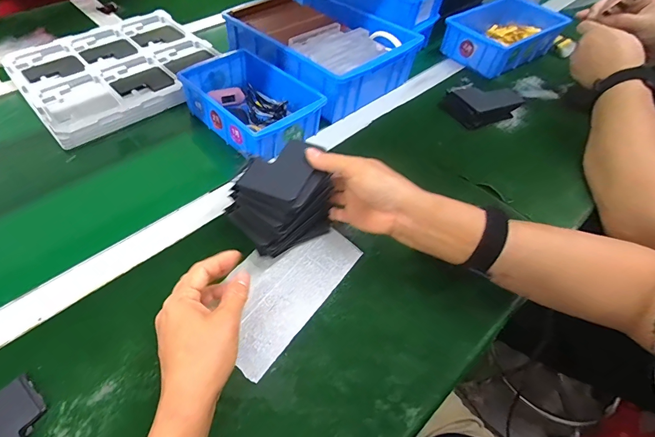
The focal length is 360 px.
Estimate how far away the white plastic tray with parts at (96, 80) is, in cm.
63.3
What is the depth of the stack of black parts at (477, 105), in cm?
59.7
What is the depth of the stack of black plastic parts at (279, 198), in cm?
39.9
